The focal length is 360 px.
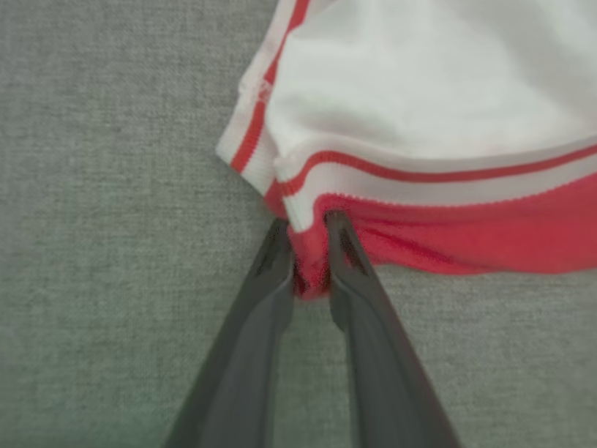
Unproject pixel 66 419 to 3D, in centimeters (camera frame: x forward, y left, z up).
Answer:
(8.6, 5.5, -4.7)

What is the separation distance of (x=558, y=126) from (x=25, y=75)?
0.492 ft

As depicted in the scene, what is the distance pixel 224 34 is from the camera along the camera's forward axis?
0.091 meters

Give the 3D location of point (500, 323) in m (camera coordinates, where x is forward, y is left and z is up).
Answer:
(0.100, -0.056, -0.027)

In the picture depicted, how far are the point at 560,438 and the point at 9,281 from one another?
15.0 cm

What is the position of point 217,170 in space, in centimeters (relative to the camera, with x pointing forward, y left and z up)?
(9.0, 2.0, 1.4)

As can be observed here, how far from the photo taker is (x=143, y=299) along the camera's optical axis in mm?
88

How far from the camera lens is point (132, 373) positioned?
87mm

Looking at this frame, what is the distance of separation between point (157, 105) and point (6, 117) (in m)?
0.037

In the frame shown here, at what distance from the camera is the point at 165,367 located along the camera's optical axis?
0.088m

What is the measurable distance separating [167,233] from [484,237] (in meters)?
0.086

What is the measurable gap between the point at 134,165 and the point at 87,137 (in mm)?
14

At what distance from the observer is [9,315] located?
0.277 feet

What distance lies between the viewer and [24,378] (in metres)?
0.085

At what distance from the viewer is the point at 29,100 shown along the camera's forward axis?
86mm

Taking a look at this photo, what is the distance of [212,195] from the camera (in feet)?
0.293

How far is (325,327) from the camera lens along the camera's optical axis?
0.093m

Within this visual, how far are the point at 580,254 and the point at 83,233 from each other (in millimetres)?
138
